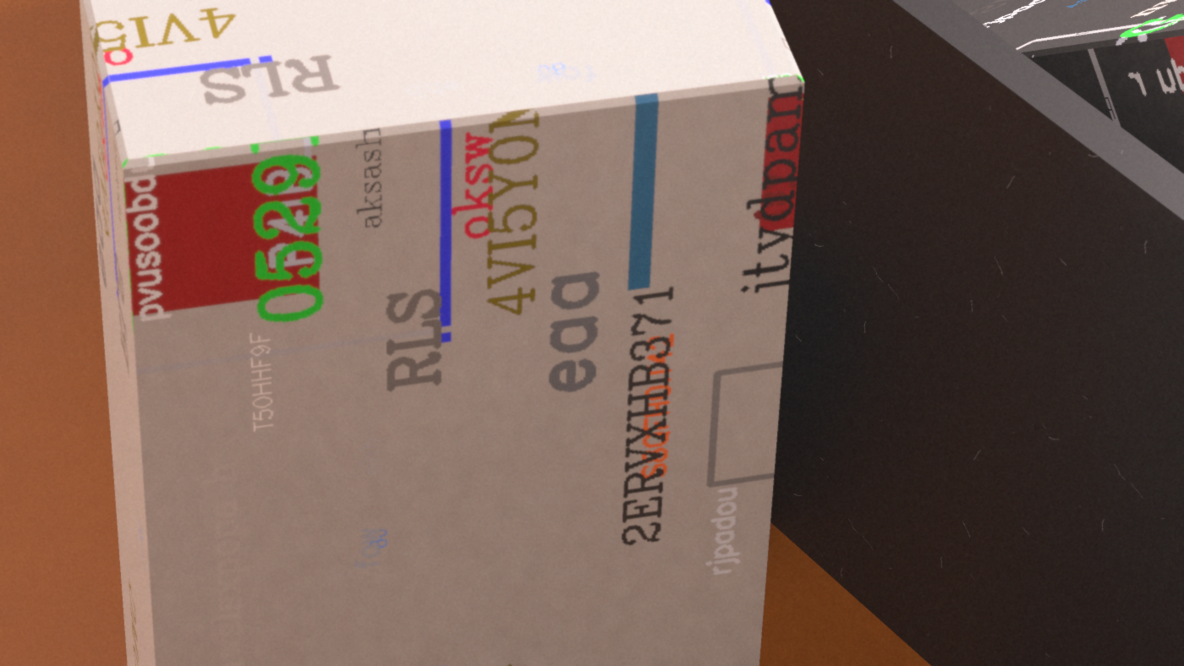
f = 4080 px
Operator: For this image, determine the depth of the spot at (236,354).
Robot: Around 51.4 cm.
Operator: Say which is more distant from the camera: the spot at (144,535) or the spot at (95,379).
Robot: The spot at (95,379), I'd say.
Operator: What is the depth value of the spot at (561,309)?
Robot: I'd estimate 52.1 cm.
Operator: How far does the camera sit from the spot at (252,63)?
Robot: About 50.4 cm.
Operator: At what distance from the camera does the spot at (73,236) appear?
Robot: Maybe 73.2 cm.
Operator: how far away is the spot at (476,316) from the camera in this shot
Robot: Roughly 51.9 cm from the viewpoint.
